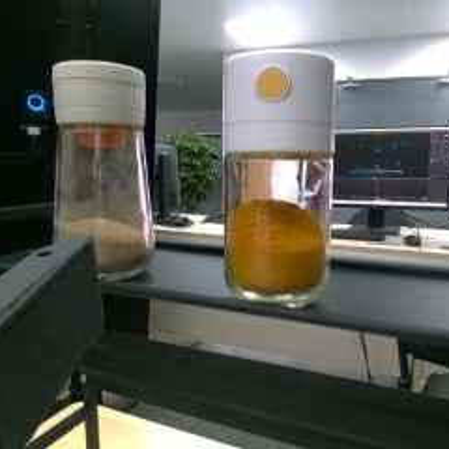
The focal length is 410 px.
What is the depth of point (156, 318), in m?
1.878
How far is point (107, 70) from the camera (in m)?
0.254
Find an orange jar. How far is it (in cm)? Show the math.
Position in the image: (279, 188)
Edges: (278, 51), (278, 302)
Size in pixels = 302 - 51 = 251 px
Physical size ≈ 12.5 cm
Distance = focal length * physical size / size in pixels = 410 * 12.5 / 251 = 20.4 cm
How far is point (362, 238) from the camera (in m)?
1.670
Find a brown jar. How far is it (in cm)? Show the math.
Position in the image: (103, 178)
Edges: (56, 170), (145, 169)
Size in pixels = sqrt((145 - 56)^2 + (170 - 169)^2) = 89 px
Physical size ≈ 5.6 cm
Distance = focal length * physical size / size in pixels = 410 * 5.6 / 89 = 25.8 cm
